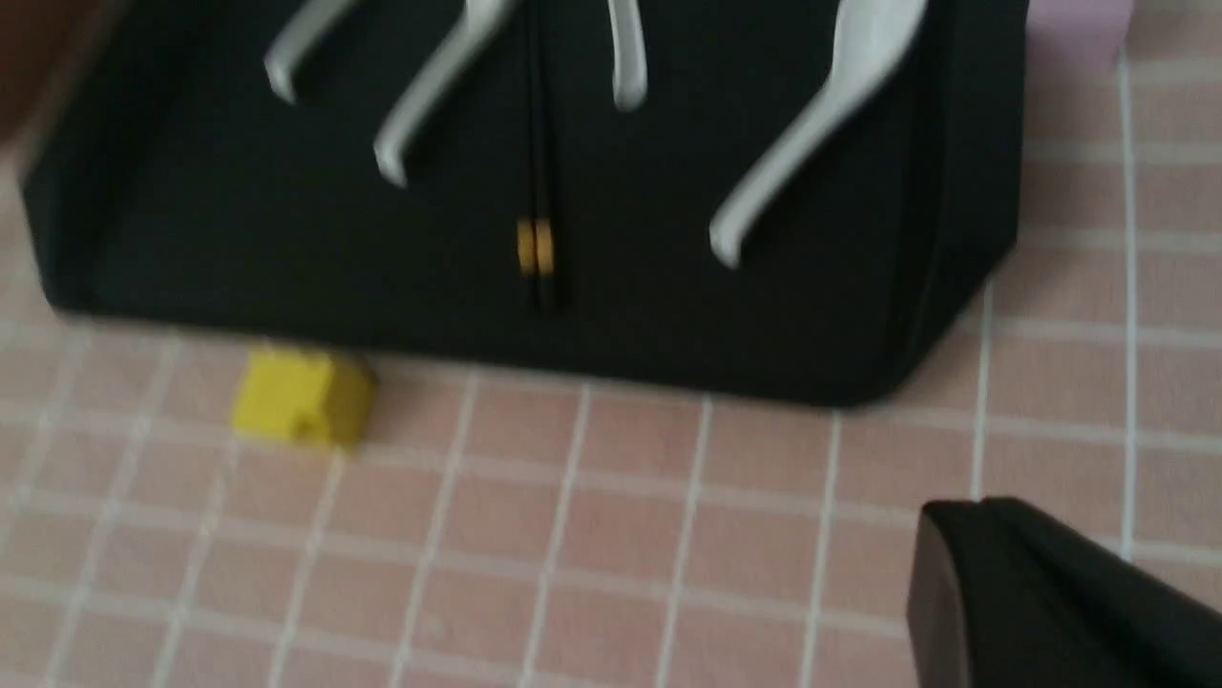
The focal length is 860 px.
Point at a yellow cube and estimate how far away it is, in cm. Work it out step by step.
Position in the image: (301, 396)
Edge pixels: (295, 445), (315, 350)
Size in pixels = √((315 - 295)² + (445 - 350)²) = 97 px
Real size ≈ 4.0 cm
Depth = focal length · real size / size in pixels = 860 · 4.0 / 97 = 35.5 cm
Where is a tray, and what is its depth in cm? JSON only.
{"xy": [240, 240], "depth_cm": 41.2}
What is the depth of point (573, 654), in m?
0.321
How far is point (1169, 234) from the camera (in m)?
0.318
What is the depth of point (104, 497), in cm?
38.7
